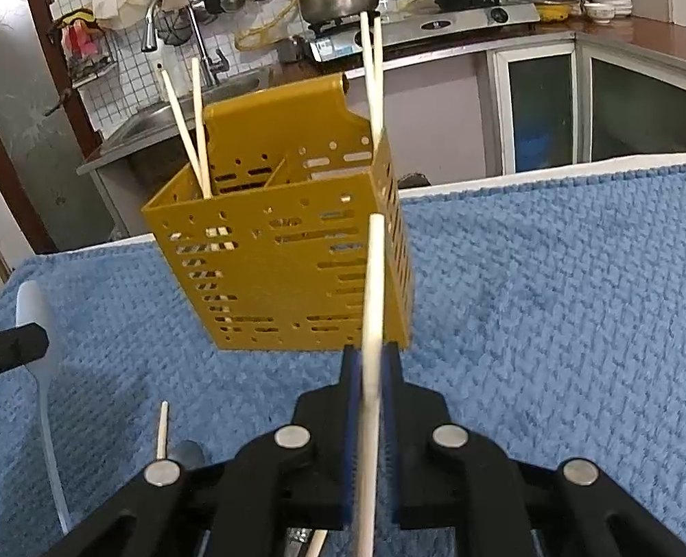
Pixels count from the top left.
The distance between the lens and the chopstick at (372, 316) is 137 mm.
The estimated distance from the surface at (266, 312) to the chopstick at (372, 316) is 157 mm.
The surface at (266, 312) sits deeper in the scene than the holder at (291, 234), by 45 mm.
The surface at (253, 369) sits 297 mm from the camera.
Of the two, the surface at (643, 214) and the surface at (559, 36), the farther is the surface at (559, 36).
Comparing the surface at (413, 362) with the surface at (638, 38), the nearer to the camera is the surface at (413, 362).
